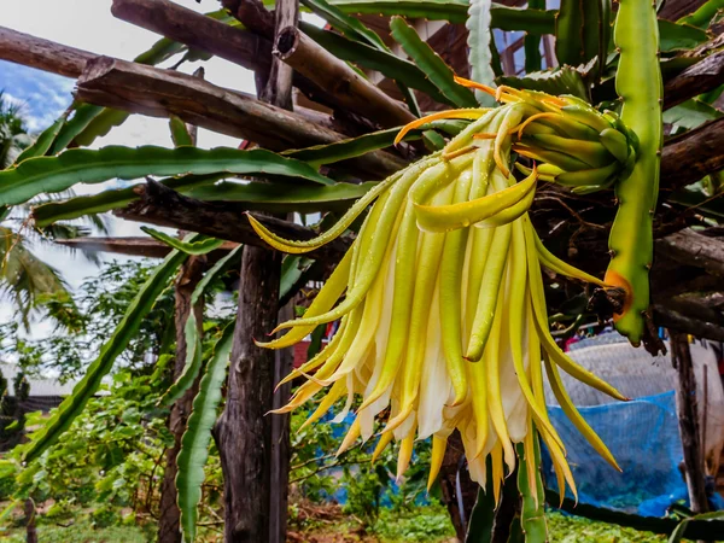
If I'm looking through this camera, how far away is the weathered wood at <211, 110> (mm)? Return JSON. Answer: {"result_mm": 1194}
